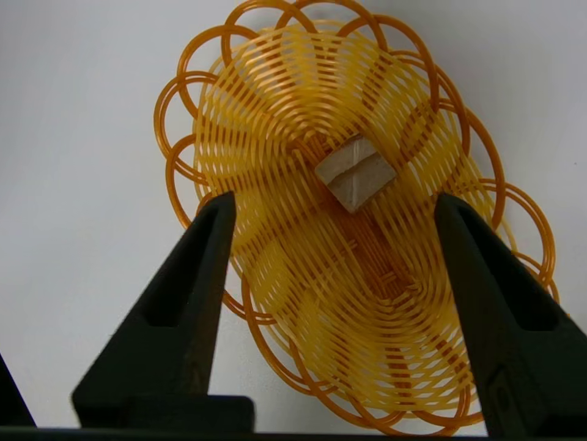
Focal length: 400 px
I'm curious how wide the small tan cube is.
About 27 millimetres.

